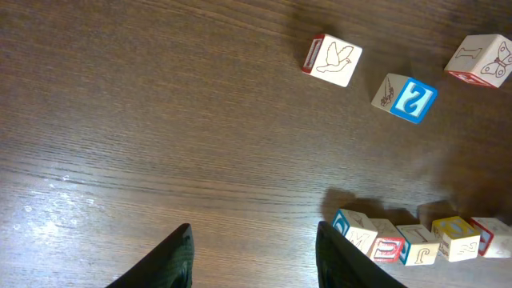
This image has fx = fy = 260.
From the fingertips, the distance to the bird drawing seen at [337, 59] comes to 14.6cm.
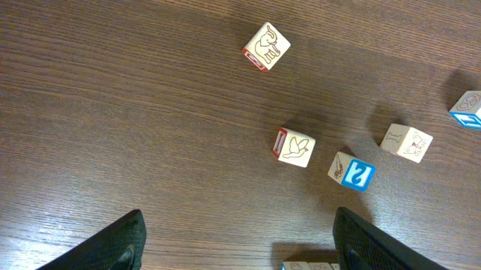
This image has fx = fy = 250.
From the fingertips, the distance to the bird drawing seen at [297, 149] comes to 15.5cm.
